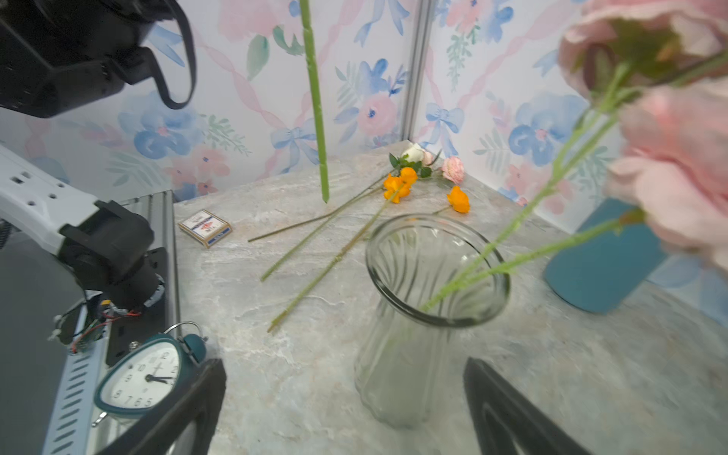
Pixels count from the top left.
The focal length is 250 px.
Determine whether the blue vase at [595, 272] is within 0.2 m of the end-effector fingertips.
No.
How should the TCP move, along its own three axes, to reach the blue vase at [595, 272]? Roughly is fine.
0.36 m to the right, then 0.13 m down, then 0.23 m forward.
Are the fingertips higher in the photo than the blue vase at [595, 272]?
No.
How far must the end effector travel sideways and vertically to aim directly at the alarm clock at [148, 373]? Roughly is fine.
0.22 m to the left, then 0.18 m down.
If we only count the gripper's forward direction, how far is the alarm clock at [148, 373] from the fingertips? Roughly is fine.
0.13 m.
